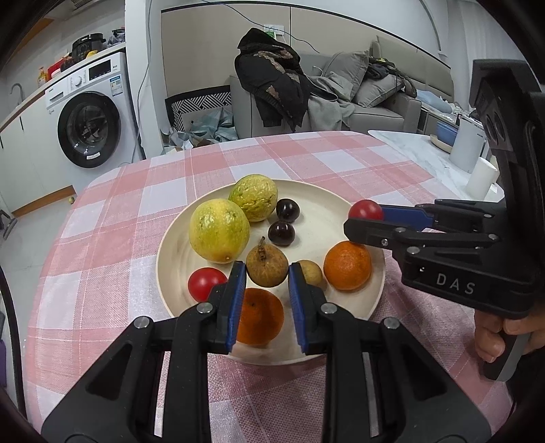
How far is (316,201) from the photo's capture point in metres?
0.23

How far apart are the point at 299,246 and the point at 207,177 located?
18.3cm

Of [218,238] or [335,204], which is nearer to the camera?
[218,238]

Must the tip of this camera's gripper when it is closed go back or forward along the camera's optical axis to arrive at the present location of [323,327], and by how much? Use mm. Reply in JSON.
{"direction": "back", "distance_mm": 60}

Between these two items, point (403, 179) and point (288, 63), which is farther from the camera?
point (288, 63)

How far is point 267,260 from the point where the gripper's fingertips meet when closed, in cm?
1.8

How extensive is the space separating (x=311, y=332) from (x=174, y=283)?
12.8 centimetres

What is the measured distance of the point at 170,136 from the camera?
1127mm

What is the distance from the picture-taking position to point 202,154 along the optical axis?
0.37 metres

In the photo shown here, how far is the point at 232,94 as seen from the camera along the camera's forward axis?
1410mm

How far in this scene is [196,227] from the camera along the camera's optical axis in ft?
0.51

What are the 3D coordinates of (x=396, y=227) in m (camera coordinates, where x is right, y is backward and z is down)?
(0.082, -0.113, 0.009)

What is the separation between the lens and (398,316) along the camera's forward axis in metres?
0.14

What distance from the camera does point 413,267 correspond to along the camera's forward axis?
0.255ft

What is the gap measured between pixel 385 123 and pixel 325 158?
1.20 meters

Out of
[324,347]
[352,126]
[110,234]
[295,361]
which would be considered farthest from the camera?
[352,126]

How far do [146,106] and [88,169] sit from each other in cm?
55.0

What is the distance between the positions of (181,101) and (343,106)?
1.19m

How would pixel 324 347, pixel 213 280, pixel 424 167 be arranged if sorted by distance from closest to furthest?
pixel 324 347, pixel 213 280, pixel 424 167

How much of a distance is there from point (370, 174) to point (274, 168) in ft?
0.53

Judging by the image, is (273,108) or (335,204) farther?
(273,108)

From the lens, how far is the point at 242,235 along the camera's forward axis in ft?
0.53

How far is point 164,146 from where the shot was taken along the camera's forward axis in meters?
1.14

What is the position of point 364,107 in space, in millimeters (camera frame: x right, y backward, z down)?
(688, -1214, -736)

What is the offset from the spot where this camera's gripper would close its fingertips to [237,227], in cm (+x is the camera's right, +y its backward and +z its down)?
(-2.2, -2.9, -2.4)

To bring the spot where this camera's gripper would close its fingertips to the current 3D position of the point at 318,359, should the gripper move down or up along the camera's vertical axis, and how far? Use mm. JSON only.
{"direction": "down", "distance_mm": 70}

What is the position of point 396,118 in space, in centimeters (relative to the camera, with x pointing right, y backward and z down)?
(92.9, -117.8, -67.6)
